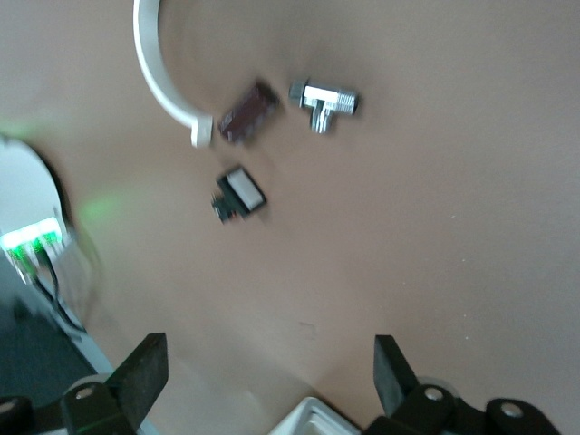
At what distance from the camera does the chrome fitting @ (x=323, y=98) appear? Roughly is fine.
29 cm

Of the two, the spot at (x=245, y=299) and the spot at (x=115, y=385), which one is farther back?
the spot at (x=245, y=299)

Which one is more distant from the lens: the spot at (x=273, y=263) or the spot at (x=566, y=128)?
the spot at (x=273, y=263)

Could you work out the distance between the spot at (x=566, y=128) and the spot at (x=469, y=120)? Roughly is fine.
6 cm

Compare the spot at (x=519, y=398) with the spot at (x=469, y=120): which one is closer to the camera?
the spot at (x=469, y=120)

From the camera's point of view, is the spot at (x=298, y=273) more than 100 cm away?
no

